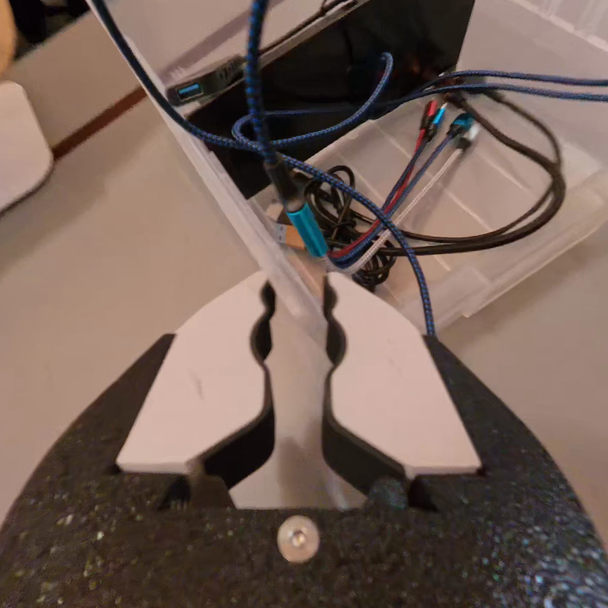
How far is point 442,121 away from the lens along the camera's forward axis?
23.2 centimetres

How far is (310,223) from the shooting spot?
4.86 inches

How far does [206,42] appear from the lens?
0.964ft

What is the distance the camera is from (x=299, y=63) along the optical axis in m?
0.182

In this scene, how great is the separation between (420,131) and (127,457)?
0.815ft

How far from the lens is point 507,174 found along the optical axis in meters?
0.215

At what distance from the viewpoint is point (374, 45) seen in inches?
7.79

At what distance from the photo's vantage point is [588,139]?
20.8 cm

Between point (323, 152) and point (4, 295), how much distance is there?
0.268 meters

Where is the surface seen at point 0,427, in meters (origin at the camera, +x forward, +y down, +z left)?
(0.225, 0.082, 0.202)

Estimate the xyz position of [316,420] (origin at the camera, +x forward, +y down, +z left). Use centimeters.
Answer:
(18.9, 6.4, -0.7)

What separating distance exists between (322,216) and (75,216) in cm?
20.9

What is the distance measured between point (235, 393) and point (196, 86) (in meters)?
0.176

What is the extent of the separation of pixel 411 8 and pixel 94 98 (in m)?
0.293

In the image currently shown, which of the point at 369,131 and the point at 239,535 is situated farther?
the point at 369,131

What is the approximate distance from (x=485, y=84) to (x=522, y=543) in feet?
0.865

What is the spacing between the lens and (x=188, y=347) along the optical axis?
0.089m

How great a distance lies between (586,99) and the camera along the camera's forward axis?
0.191 meters

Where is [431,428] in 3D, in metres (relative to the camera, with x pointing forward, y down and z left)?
(0.069, 0.025, -0.025)
